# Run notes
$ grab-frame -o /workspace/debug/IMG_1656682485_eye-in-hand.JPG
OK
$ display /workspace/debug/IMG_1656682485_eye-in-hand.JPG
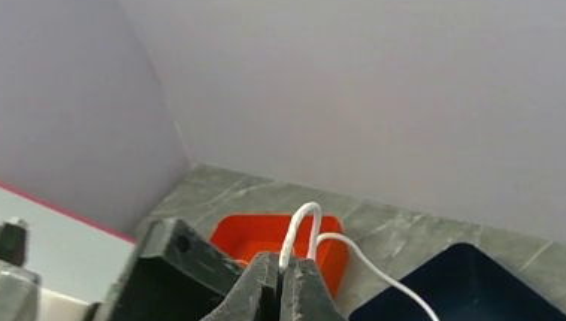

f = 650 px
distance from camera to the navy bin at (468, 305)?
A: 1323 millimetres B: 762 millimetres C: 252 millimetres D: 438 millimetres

B

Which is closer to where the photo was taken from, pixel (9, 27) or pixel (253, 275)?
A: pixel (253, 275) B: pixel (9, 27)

A

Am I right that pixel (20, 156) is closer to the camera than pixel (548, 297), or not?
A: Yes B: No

B

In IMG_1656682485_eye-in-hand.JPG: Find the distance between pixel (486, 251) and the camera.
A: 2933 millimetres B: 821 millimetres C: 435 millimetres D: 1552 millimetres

B

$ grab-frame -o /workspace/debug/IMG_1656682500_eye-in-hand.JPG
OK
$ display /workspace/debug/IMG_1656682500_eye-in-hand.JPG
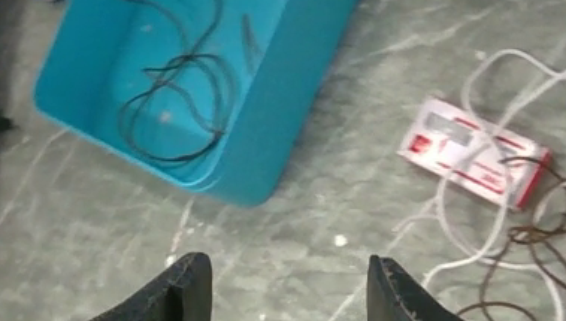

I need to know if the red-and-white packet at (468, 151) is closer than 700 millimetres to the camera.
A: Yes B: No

A

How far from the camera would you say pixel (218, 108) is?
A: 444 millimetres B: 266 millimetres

A

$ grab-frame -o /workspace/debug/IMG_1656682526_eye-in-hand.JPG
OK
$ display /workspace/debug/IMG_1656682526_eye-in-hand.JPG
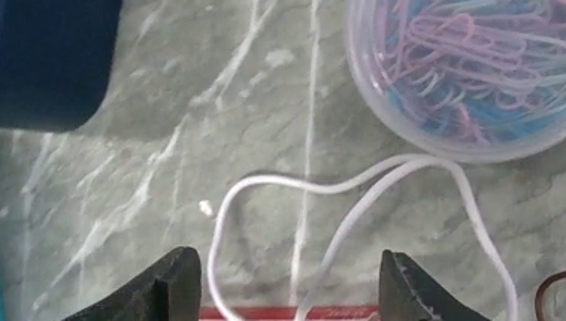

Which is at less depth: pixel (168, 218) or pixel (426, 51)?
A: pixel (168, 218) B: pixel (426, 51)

B

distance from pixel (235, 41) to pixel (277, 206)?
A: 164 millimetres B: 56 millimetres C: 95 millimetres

B

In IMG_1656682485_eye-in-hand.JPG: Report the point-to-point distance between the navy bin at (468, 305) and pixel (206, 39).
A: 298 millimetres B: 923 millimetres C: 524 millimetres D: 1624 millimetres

C

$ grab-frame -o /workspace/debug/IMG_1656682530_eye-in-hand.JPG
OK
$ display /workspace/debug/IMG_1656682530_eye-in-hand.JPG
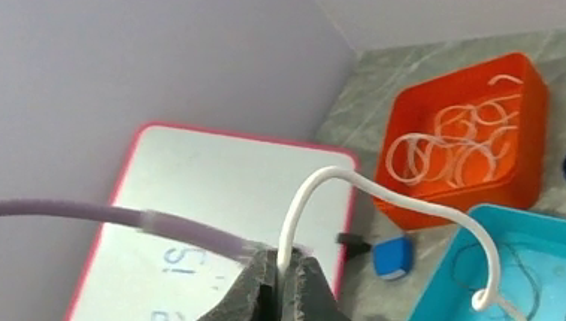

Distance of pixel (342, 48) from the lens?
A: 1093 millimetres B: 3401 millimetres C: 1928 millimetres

A

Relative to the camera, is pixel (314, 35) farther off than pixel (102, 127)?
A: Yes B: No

A

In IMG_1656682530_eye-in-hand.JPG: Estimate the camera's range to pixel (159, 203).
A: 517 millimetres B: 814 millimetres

B

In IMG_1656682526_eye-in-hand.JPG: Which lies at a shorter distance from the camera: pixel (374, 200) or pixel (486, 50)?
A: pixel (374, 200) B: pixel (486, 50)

B

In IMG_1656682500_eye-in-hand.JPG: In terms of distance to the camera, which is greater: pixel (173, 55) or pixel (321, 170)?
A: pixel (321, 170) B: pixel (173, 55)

B

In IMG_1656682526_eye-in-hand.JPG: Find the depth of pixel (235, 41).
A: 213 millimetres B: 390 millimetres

A

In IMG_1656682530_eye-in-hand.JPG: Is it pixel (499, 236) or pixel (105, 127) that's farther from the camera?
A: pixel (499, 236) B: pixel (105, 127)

B

